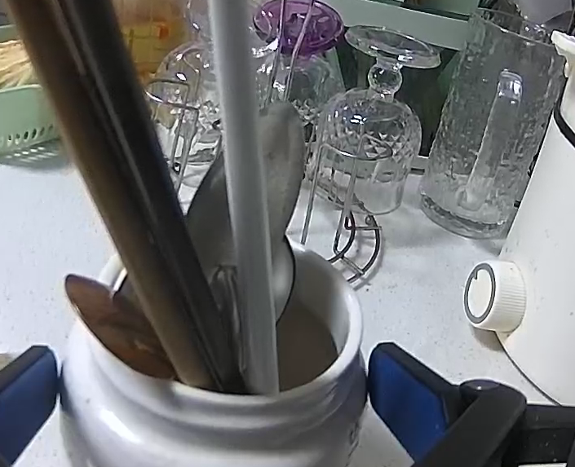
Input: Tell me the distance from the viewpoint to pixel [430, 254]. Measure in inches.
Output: 16.1
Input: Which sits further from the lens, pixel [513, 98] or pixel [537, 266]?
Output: pixel [513, 98]
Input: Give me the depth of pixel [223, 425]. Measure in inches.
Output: 4.4
